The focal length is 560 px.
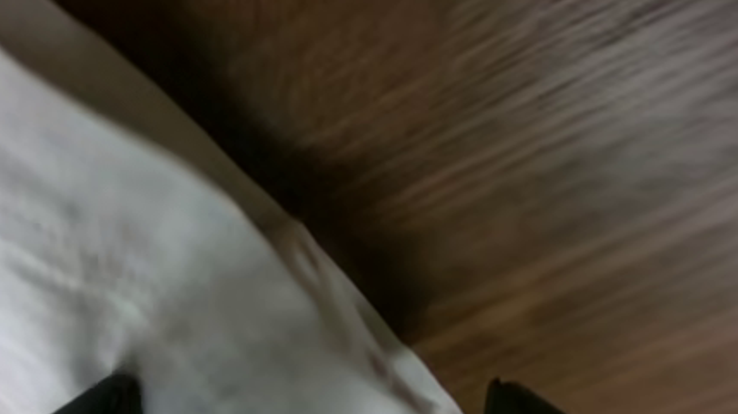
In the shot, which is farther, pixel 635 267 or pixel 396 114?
pixel 635 267

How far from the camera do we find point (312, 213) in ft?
0.305

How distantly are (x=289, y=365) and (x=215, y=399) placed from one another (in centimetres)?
1.5

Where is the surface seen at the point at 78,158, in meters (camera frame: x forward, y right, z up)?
(0.077, -0.042, 0.007)

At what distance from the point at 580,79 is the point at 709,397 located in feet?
0.291

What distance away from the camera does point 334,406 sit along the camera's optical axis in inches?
4.14

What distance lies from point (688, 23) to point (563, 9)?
1.9 centimetres

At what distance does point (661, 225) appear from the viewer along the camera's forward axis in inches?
4.06

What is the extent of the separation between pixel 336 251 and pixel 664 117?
5.6 centimetres

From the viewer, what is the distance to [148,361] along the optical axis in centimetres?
9.4

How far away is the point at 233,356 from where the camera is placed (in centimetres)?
9.6

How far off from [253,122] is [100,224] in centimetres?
2.8

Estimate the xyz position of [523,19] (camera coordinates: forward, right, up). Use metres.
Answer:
(0.080, 0.021, 0.026)

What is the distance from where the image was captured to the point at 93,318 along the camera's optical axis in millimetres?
90

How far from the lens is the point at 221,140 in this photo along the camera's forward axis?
3.29 inches

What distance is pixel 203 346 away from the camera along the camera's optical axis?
94mm

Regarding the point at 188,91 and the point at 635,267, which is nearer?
the point at 188,91

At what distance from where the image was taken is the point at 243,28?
0.075 meters

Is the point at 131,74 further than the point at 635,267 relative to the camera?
No

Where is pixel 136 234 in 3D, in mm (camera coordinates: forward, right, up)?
(83, -36, -4)

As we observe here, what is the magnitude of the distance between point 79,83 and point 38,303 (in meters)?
0.040
